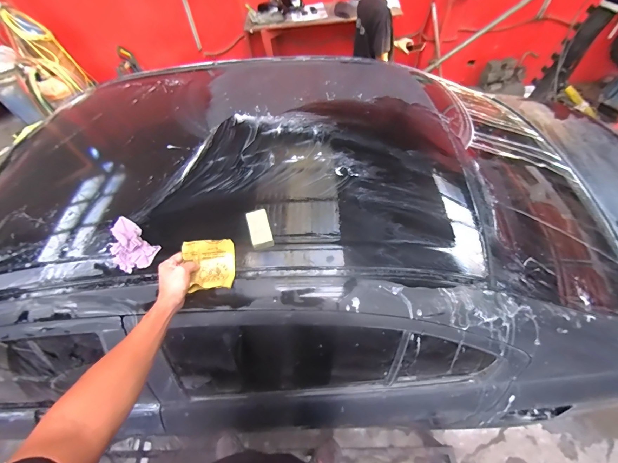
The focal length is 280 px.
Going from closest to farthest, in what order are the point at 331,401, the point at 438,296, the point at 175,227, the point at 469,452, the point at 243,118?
the point at 438,296 < the point at 175,227 < the point at 331,401 < the point at 243,118 < the point at 469,452

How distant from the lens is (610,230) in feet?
3.203

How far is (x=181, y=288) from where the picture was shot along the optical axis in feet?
1.902

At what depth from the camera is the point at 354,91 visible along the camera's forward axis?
1.032 m

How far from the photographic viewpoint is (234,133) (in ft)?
2.980

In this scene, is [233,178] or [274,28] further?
[274,28]

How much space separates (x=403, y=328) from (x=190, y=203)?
2.117 feet

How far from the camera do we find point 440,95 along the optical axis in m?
1.136

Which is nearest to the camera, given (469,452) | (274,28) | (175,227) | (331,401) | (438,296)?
(438,296)

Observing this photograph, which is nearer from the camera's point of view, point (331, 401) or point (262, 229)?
point (262, 229)

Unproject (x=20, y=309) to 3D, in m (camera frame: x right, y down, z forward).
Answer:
(-0.696, 0.189, 0.673)

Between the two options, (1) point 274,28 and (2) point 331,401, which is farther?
(1) point 274,28

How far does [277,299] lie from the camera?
657 mm

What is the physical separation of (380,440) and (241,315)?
4.513ft

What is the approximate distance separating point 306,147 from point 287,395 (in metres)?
0.766

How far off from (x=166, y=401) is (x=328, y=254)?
2.359 ft

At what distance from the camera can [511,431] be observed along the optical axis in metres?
1.483

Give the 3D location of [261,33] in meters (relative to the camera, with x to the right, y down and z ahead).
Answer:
(-0.369, -1.552, 2.178)

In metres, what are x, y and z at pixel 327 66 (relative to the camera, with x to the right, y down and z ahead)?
(0.074, -0.667, 1.123)

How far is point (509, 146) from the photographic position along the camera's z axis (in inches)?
40.80

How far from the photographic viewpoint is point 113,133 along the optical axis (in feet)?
3.853

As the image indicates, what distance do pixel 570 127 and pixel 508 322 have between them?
1.175 m

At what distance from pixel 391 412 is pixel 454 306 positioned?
481 millimetres
